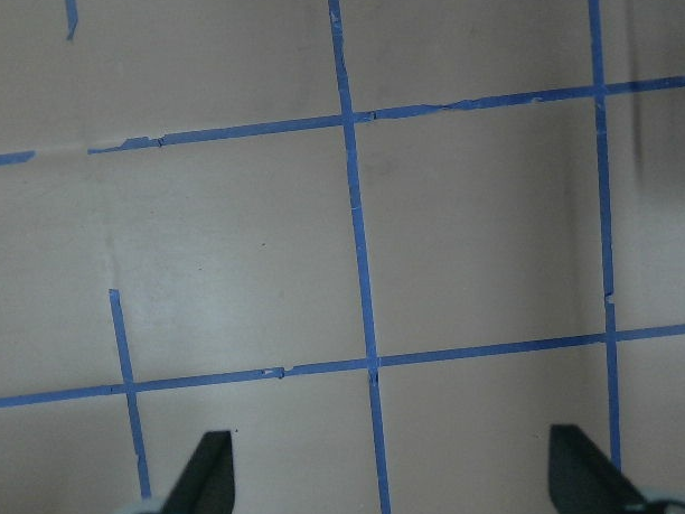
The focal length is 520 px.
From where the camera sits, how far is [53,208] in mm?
510

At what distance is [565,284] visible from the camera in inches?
20.12

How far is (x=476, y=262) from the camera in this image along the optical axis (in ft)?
1.672

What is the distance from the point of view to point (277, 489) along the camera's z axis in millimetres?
546

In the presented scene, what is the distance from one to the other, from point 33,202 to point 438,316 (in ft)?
1.352

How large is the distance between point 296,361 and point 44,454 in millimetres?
282

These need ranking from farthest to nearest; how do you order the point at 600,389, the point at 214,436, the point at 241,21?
1. the point at 600,389
2. the point at 241,21
3. the point at 214,436

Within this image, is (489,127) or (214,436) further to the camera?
(489,127)

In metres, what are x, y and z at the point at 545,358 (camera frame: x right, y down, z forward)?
(0.204, 0.102, 0.521)

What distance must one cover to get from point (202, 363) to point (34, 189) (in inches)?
9.24

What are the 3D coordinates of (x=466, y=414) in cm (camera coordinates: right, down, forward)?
(12.6, 16.1, 53.1)

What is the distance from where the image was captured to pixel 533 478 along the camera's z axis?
21.24 inches

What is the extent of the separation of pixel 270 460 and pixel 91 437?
0.186 meters

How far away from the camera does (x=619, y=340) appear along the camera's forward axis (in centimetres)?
51.7

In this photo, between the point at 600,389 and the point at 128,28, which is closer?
the point at 128,28

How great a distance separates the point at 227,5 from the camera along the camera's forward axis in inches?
18.97

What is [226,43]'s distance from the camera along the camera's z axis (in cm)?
48.6

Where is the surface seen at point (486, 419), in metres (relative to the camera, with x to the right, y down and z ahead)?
(0.147, 0.166, 0.531)

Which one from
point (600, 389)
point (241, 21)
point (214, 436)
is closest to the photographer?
point (214, 436)

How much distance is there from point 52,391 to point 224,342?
186mm

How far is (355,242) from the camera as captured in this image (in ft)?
1.671

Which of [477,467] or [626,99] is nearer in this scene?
[626,99]

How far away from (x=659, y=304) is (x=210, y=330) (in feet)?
1.467
